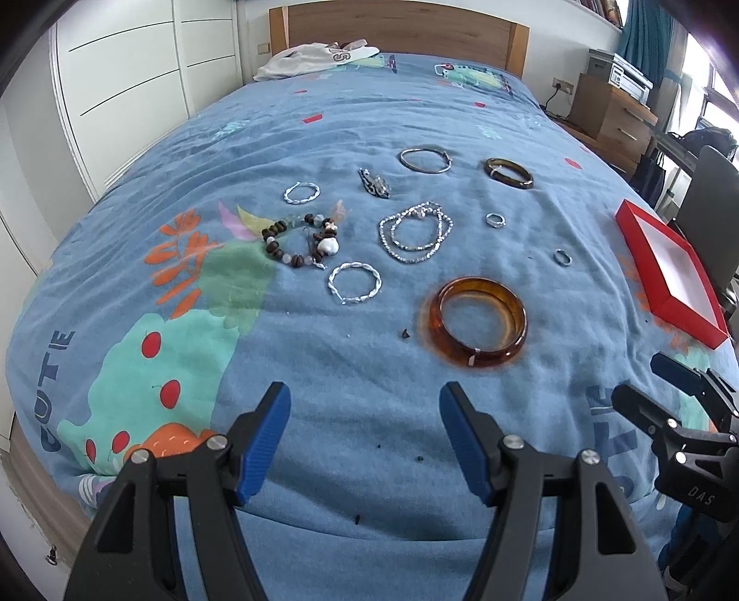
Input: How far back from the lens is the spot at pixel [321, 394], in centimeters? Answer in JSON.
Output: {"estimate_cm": 16.5}
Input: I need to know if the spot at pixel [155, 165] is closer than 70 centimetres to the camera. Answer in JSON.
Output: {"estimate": true}
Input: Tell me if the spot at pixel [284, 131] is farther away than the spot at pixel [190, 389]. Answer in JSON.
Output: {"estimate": true}
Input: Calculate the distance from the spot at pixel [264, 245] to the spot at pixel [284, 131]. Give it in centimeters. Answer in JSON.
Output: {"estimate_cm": 28.1}
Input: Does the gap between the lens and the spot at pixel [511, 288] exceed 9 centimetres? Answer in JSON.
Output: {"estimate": true}
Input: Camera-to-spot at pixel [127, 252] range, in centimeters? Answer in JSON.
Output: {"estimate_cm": 24.5}
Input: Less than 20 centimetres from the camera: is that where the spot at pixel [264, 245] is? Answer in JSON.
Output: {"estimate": false}
